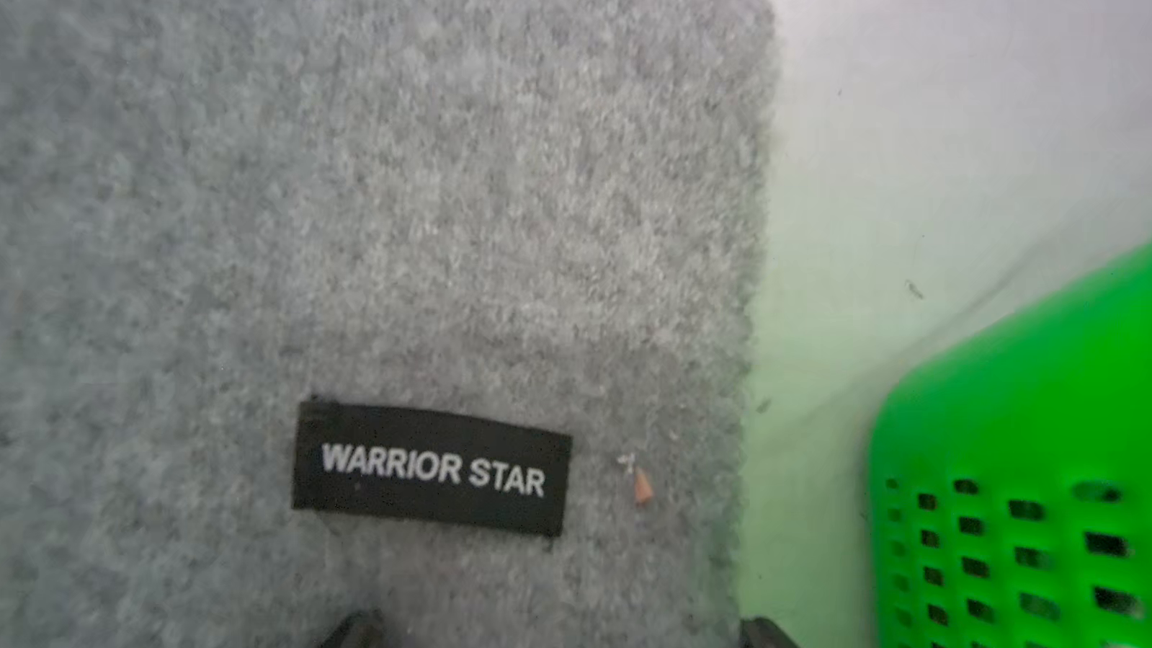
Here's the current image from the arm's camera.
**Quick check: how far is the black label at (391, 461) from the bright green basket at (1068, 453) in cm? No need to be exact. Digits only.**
12

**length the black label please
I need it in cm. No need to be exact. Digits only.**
6

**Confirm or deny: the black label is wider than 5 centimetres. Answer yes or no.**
no

